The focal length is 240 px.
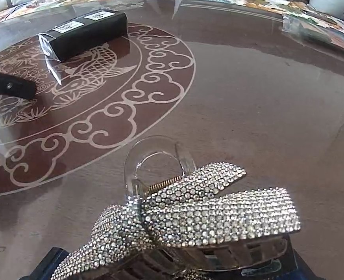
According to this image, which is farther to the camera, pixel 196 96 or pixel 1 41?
pixel 1 41

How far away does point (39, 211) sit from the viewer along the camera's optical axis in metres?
0.124

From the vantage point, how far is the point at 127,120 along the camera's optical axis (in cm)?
17.8

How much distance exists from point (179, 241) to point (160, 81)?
17.0 cm

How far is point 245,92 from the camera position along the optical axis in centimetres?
20.6

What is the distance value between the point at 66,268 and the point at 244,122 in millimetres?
151

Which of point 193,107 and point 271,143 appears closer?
point 271,143

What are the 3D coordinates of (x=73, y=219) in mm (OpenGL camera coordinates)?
(-55, -43, -121)

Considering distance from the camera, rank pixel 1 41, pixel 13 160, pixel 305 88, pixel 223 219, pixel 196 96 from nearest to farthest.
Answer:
pixel 223 219, pixel 13 160, pixel 196 96, pixel 305 88, pixel 1 41

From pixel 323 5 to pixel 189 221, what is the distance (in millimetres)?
1328

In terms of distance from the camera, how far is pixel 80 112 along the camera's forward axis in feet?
0.612

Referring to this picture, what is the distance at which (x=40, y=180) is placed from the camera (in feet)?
0.458

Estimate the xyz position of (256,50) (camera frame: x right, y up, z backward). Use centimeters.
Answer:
(10.3, 11.4, -27.6)

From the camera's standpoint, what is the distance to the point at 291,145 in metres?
0.162

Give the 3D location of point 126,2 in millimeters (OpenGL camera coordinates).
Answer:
(-94, 297, -455)

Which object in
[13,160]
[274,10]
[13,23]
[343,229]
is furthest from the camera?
[274,10]

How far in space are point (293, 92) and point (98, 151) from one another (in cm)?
18.5

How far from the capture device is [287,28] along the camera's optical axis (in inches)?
14.13

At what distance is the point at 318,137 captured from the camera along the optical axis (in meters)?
0.169

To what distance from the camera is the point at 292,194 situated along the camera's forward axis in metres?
0.132

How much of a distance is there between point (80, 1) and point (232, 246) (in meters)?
1.046

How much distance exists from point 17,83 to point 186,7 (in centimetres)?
35.1

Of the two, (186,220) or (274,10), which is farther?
(274,10)
